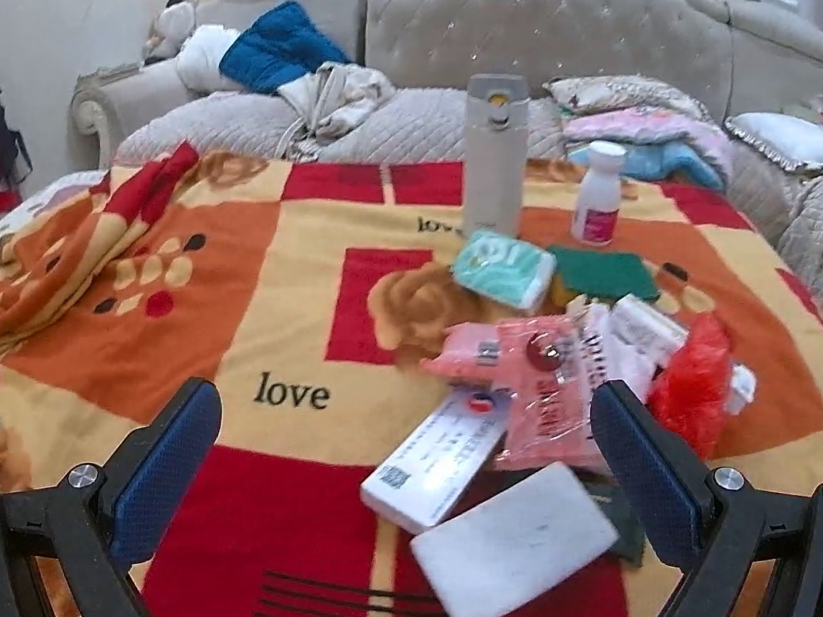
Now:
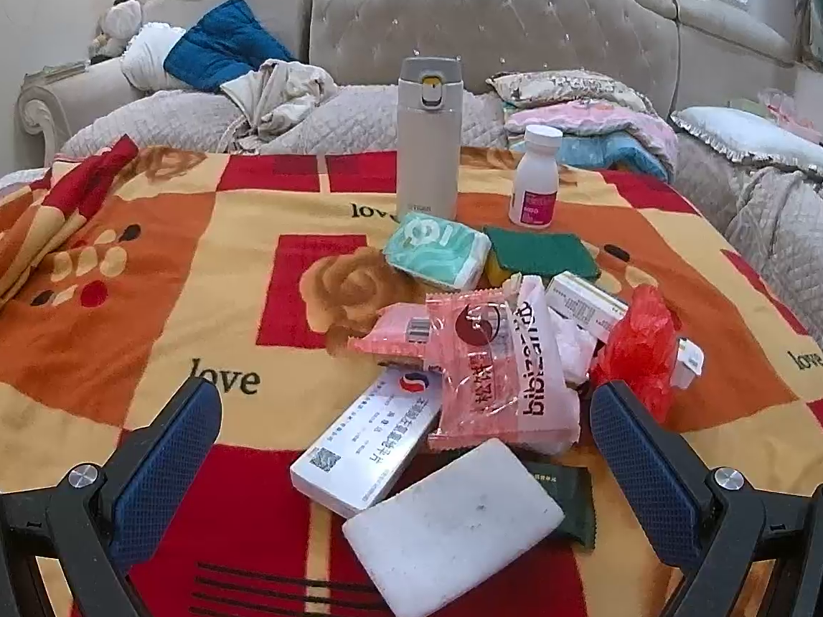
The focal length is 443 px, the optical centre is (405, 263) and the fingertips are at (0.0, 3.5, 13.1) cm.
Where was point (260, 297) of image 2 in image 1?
[329, 311]
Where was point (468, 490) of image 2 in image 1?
[530, 510]
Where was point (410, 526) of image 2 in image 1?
[473, 542]
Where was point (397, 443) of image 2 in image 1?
[465, 463]
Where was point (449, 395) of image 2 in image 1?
[516, 418]
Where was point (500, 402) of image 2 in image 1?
[565, 426]
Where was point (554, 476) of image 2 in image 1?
[609, 497]
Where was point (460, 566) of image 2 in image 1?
[518, 581]
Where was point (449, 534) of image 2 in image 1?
[509, 551]
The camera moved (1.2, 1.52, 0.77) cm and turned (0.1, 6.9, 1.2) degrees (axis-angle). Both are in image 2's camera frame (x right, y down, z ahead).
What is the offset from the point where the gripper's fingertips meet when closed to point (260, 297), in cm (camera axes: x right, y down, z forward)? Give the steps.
Same point in image 1: (329, 311)
Lens distortion: small
With the camera's turn undone = (329, 311) rotated by (-0.1, -6.9, -1.2) degrees = (274, 315)
Shift in y = 315 - 297 = 18 px
Pixels from centre = 315 - 263 = 52 px
Depth = (focal length × move down - pixels from centre × move ahead) / shift = (443 × 1.52 - 52 × 0.77) / 18 = (673.36 - 40.04) / 18 = 633.32 / 18 = 35.2 cm
Right of the camera ≈ -12.0 cm
Down from the camera ≈ 2.8 cm
Offset = (right, down, depth) - fingertips = (-12.0, 2.8, 35.2) - (0.0, 3.5, 13.1) = (-12.0, -0.7, 22.1) cm
If I closed now, would that point be between the fingertips? no
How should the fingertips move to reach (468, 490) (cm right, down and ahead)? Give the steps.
Same point in image 1: (530, 510)
Lens distortion: too large to triangulate
Estimated depth ≈ 17.9 cm
Right of the camera ≈ 2.8 cm
Down from the camera ≈ 10.2 cm
Offset = (right, down, depth) - fingertips = (2.8, 10.2, 17.9) - (0.0, 3.5, 13.1) = (2.8, 6.7, 4.8) cm
If I closed now, would that point be between the fingertips? no
